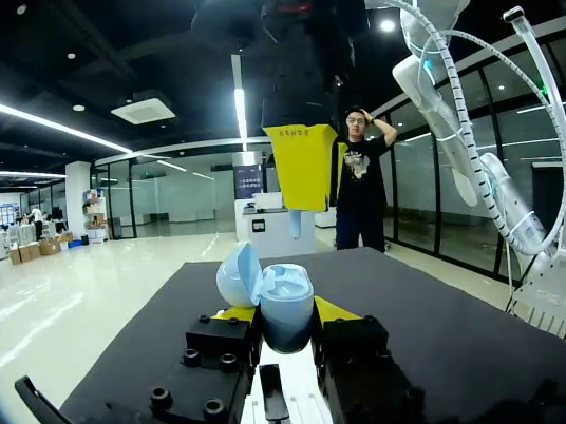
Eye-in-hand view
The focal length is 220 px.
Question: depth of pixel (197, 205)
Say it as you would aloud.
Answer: four hundred ninety-four centimetres

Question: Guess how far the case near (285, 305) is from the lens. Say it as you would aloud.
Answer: nine centimetres

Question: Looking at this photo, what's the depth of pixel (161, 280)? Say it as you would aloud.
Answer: two hundred nineteen centimetres

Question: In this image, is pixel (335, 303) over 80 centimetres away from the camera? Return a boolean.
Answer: false

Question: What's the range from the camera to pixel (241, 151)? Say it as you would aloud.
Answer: five hundred fourteen centimetres

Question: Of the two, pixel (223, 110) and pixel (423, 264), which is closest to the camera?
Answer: pixel (423, 264)

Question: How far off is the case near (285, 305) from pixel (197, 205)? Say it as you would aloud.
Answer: five hundred twenty-five centimetres

